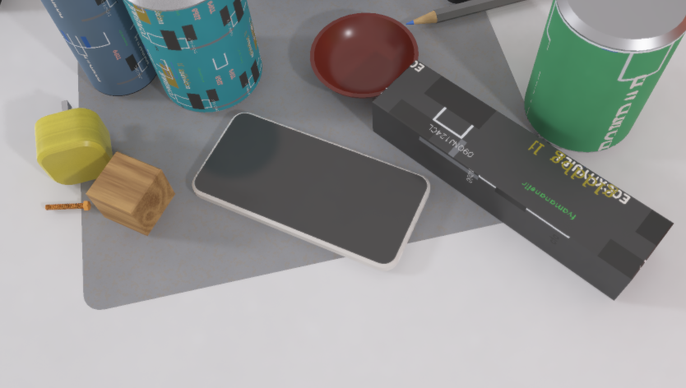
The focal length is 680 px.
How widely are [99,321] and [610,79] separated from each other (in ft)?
1.097

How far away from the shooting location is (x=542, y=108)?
43.8 centimetres

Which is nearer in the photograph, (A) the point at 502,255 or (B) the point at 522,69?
(A) the point at 502,255

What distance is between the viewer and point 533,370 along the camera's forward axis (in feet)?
1.271

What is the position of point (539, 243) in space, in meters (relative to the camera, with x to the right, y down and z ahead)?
(0.121, 0.031, 0.418)

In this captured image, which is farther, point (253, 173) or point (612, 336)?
point (253, 173)

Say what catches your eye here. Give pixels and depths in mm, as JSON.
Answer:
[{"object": "box", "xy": [520, 178], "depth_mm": 407}, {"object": "charger", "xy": [72, 145], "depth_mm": 428}, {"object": "can", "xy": [600, 66], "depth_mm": 376}, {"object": "phone", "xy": [313, 190], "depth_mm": 442}]

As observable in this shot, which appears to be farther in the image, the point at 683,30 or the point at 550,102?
the point at 550,102

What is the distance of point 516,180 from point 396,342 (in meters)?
0.120

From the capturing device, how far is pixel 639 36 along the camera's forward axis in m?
0.359

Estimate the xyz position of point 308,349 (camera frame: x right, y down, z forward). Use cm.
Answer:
(-2.0, 9.2, 40.0)

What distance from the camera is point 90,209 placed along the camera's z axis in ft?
1.487

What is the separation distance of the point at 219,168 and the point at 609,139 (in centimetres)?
25.6

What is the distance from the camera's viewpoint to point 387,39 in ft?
1.642

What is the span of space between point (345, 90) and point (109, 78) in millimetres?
166

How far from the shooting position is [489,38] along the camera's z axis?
1.661 ft

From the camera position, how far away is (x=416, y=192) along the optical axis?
0.437 meters

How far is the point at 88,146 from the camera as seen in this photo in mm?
432
